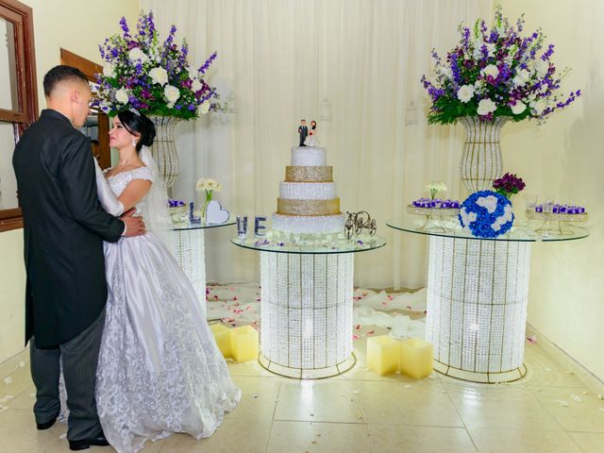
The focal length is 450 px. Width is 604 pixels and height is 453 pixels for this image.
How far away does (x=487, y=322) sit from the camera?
3271 millimetres

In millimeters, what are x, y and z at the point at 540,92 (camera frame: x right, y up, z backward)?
(1642, 920, -3127)

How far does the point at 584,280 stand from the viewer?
3.37 m

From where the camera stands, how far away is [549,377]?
3369mm

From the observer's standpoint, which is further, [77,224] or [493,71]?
[493,71]

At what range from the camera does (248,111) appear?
5.49m

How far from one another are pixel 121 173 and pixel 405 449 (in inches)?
88.8

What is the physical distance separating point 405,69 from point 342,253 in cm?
312

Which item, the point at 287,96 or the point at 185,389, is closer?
the point at 185,389

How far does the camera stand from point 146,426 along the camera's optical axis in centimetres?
258

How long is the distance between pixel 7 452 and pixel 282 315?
1.80 metres

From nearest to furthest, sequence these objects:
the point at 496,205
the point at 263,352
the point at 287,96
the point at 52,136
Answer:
the point at 52,136 < the point at 496,205 < the point at 263,352 < the point at 287,96

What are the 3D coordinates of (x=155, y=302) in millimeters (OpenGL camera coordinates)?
(-824, -426, -2547)

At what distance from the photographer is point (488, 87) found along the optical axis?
3.14 m

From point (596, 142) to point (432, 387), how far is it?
2.10 m

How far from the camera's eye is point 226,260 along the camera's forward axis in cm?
573

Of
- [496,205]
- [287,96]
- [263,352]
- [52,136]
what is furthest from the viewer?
[287,96]

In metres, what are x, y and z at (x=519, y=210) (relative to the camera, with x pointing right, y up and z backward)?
(2.12, 0.15, -4.43)

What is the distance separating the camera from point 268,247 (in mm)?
3047

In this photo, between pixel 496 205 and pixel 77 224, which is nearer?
pixel 77 224

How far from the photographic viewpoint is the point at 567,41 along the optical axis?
362cm

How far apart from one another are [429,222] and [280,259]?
49.0 inches

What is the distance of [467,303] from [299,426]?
1.48 metres
